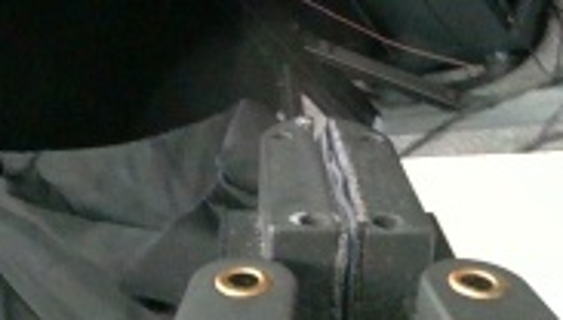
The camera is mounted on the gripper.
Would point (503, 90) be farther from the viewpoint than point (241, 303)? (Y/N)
Y
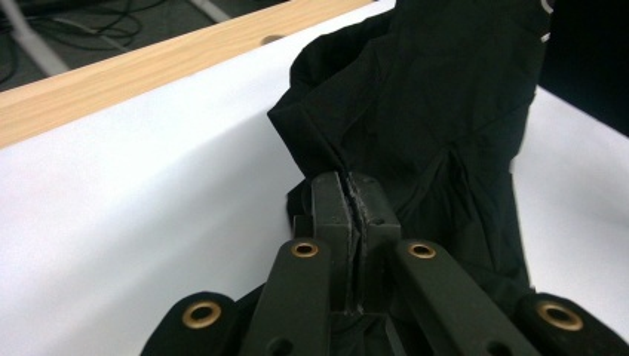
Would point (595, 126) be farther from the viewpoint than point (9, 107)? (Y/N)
Y
